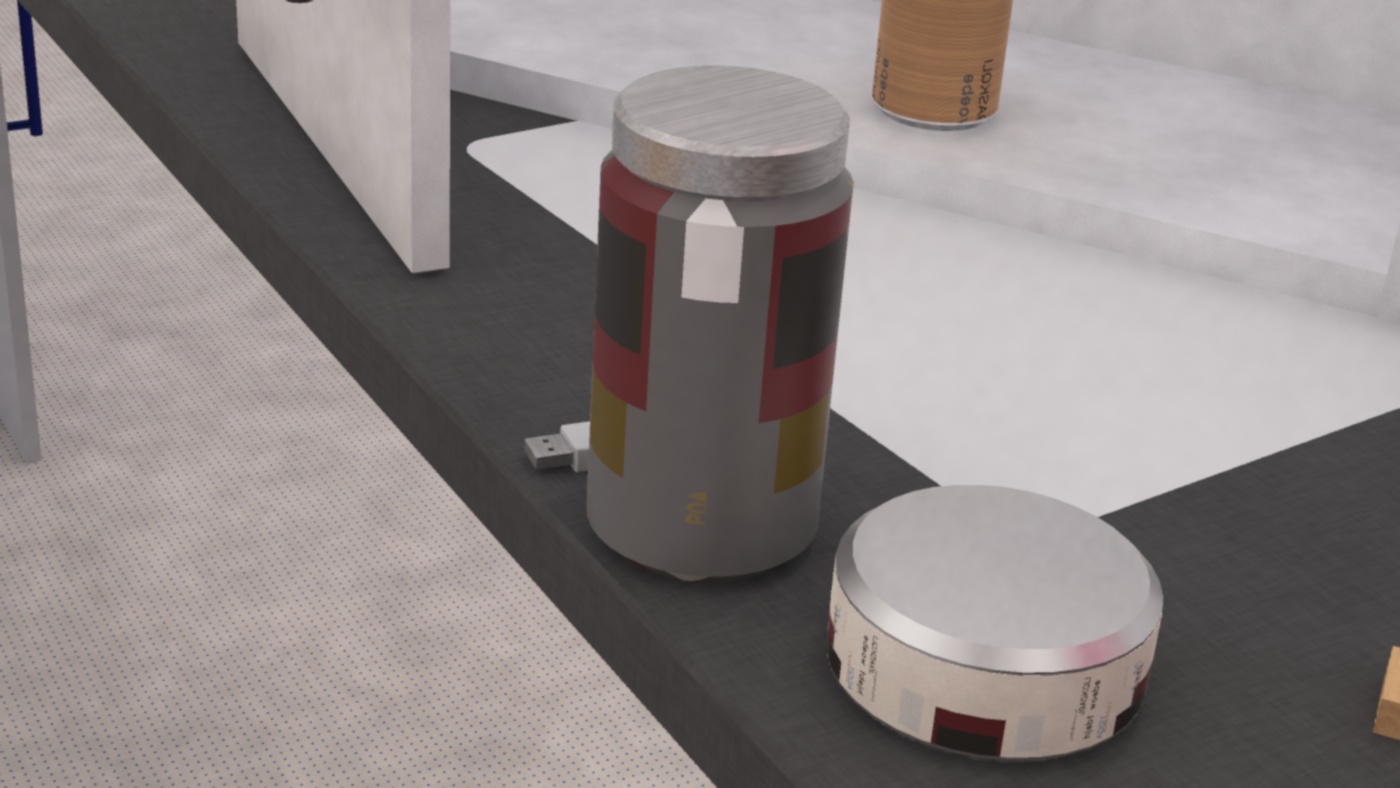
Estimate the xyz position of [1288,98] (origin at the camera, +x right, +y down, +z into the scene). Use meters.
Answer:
(0.259, -0.130, 0.917)

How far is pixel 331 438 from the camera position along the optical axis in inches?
77.20

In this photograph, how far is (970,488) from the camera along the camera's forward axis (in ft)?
1.878

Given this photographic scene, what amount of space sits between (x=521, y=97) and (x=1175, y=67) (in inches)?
11.68

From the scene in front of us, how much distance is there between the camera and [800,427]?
1.861ft

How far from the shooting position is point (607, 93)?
87.7 cm

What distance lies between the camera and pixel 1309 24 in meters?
0.913

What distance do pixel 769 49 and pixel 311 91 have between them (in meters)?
0.213

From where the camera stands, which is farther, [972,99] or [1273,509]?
[972,99]

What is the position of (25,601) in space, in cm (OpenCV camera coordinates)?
(-55.0, 16.9, 170.2)

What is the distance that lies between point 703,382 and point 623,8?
45.7cm

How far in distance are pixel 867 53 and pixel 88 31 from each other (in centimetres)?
35.6

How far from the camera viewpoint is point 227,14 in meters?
0.981

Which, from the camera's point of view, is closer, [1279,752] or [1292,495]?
[1279,752]

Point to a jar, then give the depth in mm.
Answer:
(716,319), 540 mm

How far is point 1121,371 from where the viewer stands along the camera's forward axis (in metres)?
0.716

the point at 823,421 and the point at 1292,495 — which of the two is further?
the point at 1292,495

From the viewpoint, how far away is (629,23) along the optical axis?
95.1 cm
